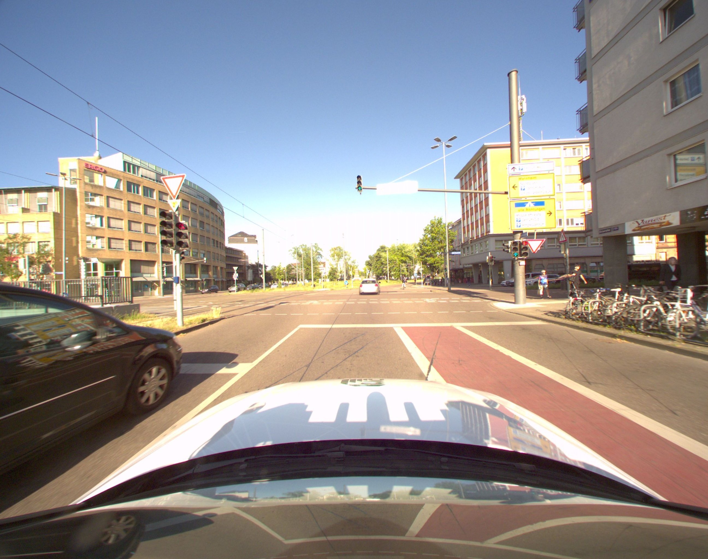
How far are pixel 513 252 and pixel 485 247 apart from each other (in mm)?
4251

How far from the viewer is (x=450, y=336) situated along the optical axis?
6.75 m

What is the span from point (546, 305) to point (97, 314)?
14.2m

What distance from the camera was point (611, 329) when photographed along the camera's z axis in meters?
6.71

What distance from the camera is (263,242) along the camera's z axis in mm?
47794

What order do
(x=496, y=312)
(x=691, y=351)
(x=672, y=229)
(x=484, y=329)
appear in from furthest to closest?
(x=672, y=229) → (x=496, y=312) → (x=484, y=329) → (x=691, y=351)

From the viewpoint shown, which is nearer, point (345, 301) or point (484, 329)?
point (484, 329)

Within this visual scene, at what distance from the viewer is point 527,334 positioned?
22.5ft

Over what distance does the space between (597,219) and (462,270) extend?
63.6 metres

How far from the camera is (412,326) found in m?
8.10

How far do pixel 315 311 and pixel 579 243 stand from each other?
158 feet

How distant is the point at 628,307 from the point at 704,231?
41.6ft

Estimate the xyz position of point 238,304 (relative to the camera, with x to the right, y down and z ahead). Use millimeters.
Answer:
(-7804, 1716, 17173)

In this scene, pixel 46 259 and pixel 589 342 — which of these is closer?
pixel 589 342

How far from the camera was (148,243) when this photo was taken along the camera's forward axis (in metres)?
50.9

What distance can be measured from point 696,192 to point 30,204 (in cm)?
8100

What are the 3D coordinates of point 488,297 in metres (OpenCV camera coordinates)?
(8.56, 1.26, 17.54)

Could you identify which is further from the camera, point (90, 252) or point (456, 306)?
point (90, 252)

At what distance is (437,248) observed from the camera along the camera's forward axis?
5417cm

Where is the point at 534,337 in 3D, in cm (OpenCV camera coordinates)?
(434, 145, 654)

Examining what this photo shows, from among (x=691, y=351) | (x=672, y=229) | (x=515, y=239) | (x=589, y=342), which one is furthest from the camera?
(x=515, y=239)

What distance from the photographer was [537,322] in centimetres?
856

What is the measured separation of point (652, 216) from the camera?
10693mm
